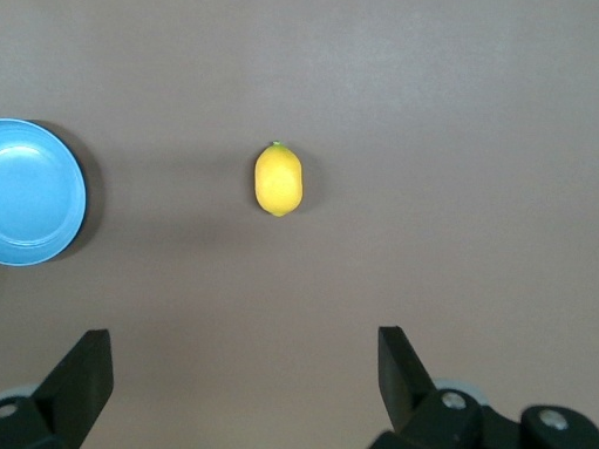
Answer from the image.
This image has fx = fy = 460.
- In this image, is the lemon at pixel [278, 181] less than 0.18 m from the tips of the fingers? Reply YES or NO.
= NO
